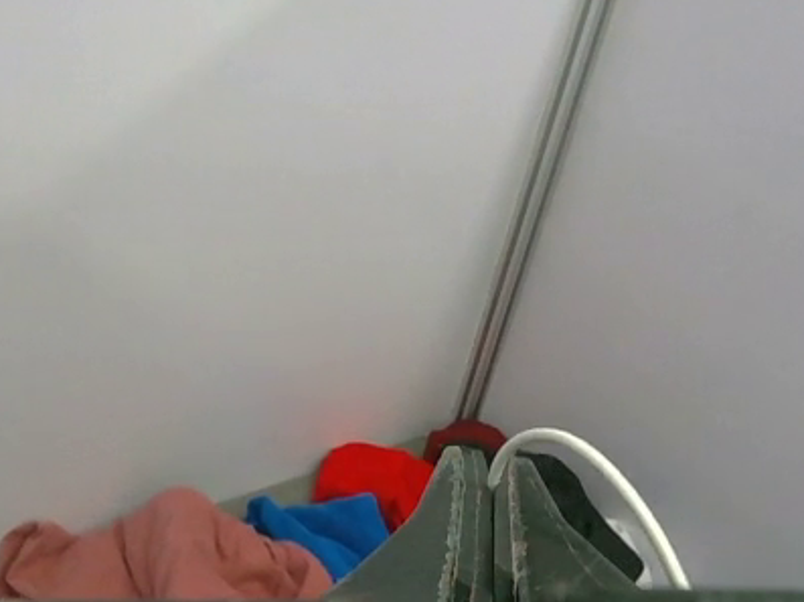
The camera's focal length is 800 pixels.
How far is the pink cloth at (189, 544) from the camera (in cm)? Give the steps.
Real size ≈ 27.2 cm
Edges: (1, 544), (294, 544)
Size in the image = 294 - 1 = 293 px
Distance from the camera = focal length · real size / size in the image = 800 · 27.2 / 293 = 74.3 cm
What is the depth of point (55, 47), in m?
0.56
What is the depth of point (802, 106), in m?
0.75
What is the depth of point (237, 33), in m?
0.64
